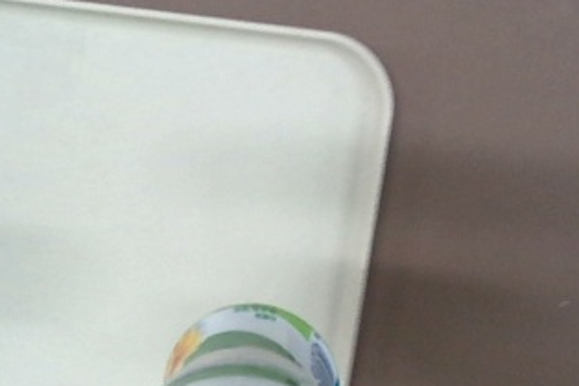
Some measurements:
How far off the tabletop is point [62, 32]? 0.0 centimetres
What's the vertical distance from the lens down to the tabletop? 34.2 centimetres
